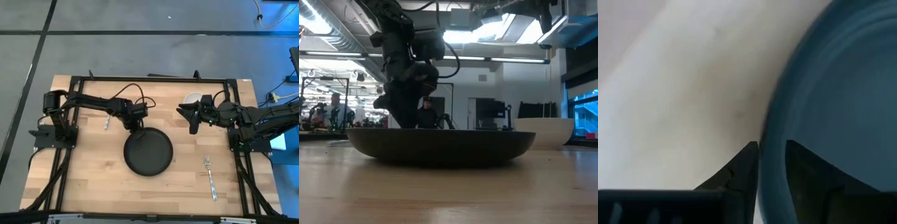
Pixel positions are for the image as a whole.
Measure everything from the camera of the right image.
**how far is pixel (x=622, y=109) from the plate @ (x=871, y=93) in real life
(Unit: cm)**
Approximately 17.1 cm.

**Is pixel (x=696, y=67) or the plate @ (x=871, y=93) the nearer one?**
Pixel (x=696, y=67).

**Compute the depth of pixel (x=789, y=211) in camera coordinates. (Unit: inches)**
Approximately 5.8 in.

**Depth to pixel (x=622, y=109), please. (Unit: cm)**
Approximately 12.2 cm.

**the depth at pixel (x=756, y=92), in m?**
Approximately 0.141 m.

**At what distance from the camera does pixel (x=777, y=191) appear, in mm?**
Approximately 145 mm.

